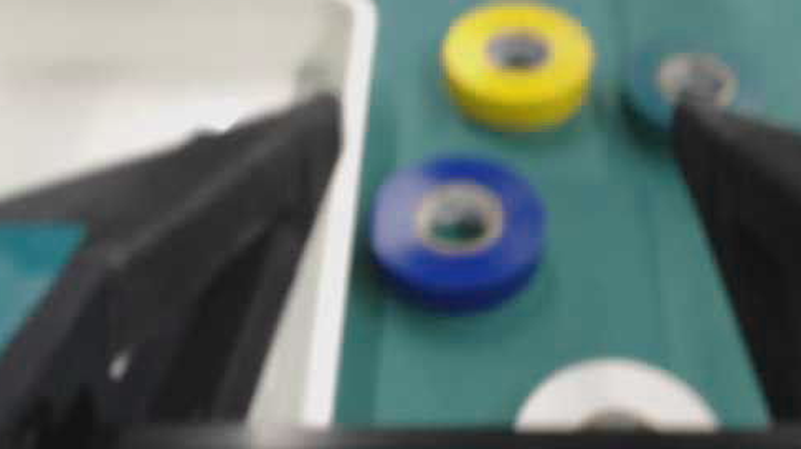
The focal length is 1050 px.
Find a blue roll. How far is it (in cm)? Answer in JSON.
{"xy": [459, 223], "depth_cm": 46.3}
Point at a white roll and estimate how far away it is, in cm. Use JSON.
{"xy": [610, 393], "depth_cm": 38.2}
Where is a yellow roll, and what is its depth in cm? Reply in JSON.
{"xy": [519, 58], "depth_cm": 52.8}
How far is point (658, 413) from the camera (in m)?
0.377
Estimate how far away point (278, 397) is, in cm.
39.0
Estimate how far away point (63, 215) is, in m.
0.105
